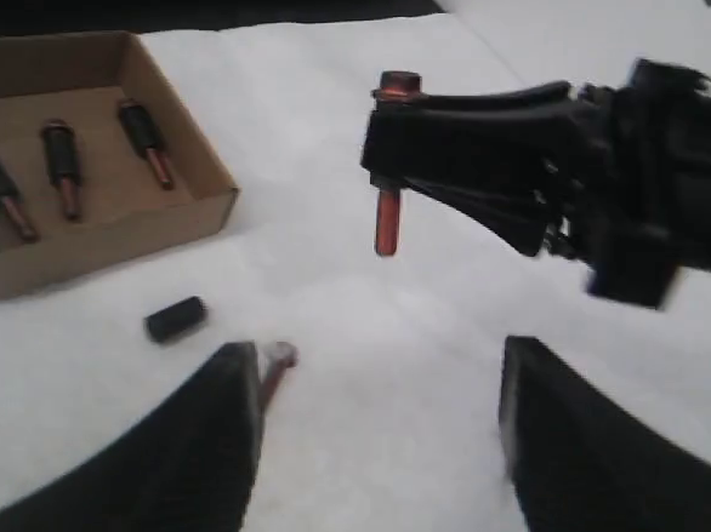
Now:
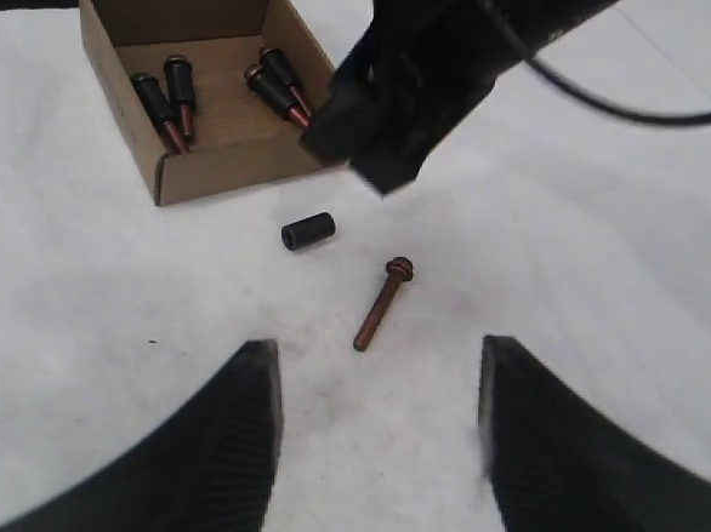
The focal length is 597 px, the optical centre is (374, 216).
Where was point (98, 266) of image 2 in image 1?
out of view
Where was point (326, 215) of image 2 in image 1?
[196, 299]
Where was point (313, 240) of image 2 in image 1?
[183, 328]
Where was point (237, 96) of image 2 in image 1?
[89, 159]
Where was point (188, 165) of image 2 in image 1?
[25, 256]
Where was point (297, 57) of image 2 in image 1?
[161, 114]
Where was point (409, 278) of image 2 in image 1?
[293, 364]
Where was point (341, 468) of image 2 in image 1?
out of view
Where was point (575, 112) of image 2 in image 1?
hidden
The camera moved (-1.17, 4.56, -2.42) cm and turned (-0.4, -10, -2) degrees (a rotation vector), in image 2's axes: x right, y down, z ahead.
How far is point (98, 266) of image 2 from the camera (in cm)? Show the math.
Match in image 1: out of view, so can't triangulate
Depth ≈ 34.7 cm
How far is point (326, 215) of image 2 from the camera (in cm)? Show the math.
Match in image 1: (196, 299)
Lens distortion: small
Without the rotation = (196, 299) rotated by (0.4, 10, 2) degrees = (302, 288)
Parallax in y = 288 - 215 = 73 px
Pixels from centre = 288 - 216 = 72 px
Depth = (focal length · move down - pixels from centre · move ahead) / parallax = (597 · 4.56 - 72 · (-2.42)) / 73 = (2722.32 - (-174.24)) / 73 = 2896.56 / 73 = 39.7 cm
